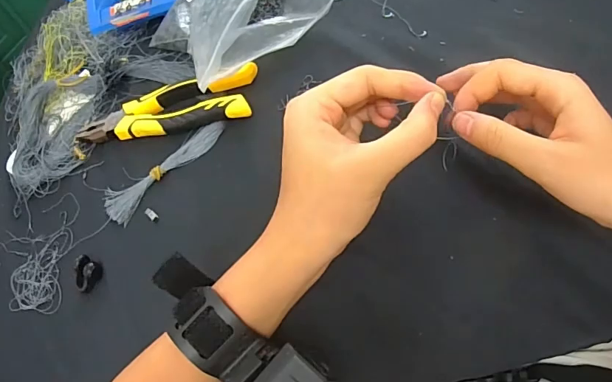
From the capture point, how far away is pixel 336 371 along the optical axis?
10.10 inches

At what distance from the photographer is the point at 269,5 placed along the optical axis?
0.438 metres

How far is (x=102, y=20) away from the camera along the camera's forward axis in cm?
48.2

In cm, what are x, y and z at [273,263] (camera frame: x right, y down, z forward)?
(-1.7, 3.6, 22.5)

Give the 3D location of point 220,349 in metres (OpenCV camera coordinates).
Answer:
(-0.046, 0.080, 0.222)

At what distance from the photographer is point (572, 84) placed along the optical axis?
0.193 meters

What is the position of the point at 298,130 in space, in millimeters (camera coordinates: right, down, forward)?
(-4, -31, 230)

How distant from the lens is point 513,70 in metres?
0.213

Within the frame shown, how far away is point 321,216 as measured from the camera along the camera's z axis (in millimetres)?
220

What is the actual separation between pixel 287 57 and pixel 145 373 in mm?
289

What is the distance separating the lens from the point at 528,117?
0.856 ft

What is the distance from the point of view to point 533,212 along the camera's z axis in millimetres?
256

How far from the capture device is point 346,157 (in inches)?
8.57
